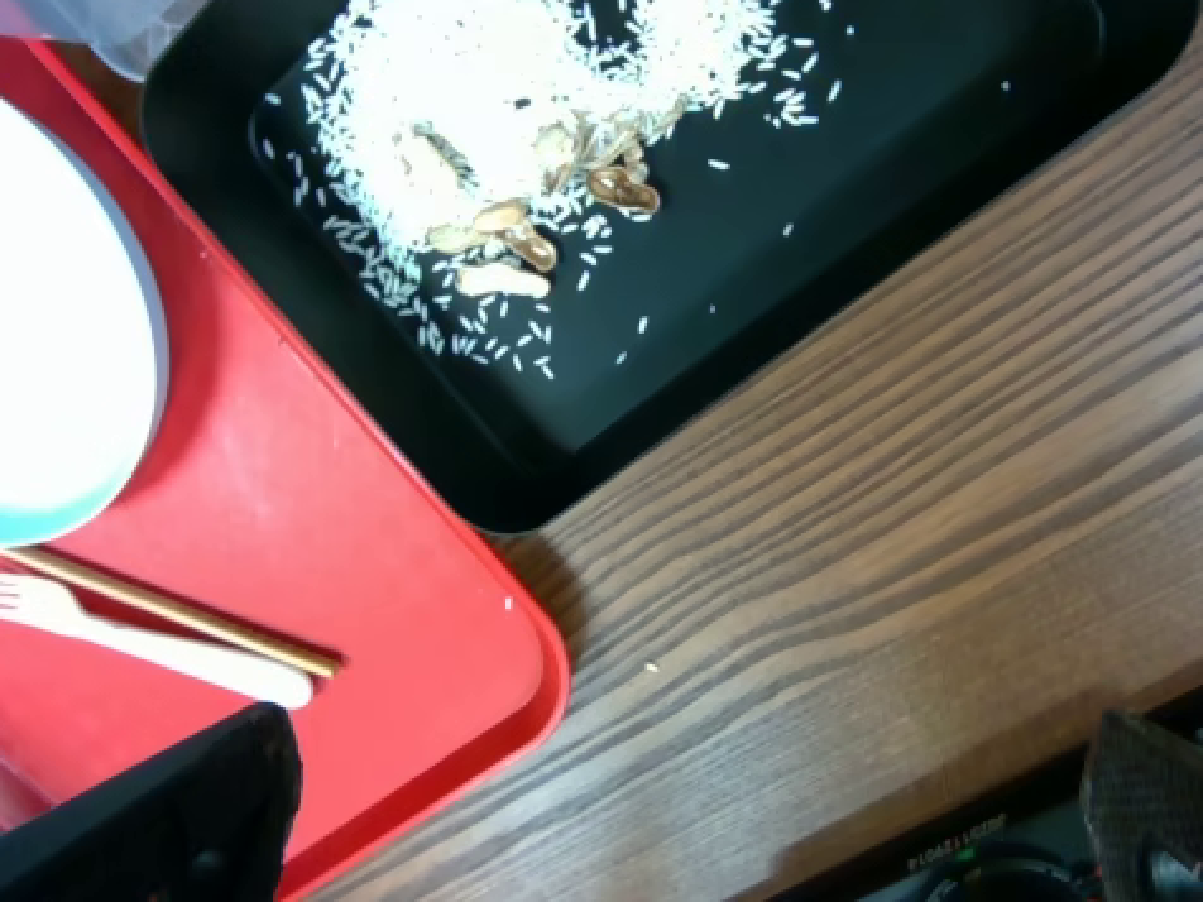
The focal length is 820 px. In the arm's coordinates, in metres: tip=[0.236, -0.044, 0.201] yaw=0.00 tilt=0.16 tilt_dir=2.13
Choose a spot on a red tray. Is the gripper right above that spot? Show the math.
Red tray: pixel (274, 521)
Going straight down, the gripper lands at: (739, 394)
Error right in the image ≈ -0.192 m
Error up in the image ≈ -0.068 m
Image right, in the arm's axes = (cos(yaw), sin(yaw)) = (cos(0.00), sin(0.00)) = (1.000, 0.000)
Image up, in the arm's axes = (-sin(yaw), cos(yaw)) = (0.000, 1.000)
Move = error right × image right + error up × image up = -0.192 × (1.000, 0.000) + (-0.068) × (0.000, 1.000) = (-0.192, -0.068) m
Goal = tip + move = (0.236, -0.044) + (-0.192, -0.068) = (0.044, -0.112) m
Distance to move = √((-0.192)² + (-0.068)²) = 0.204 m
Lined up (within 0.02 m)? 0.204 ≥ 0.02, so no
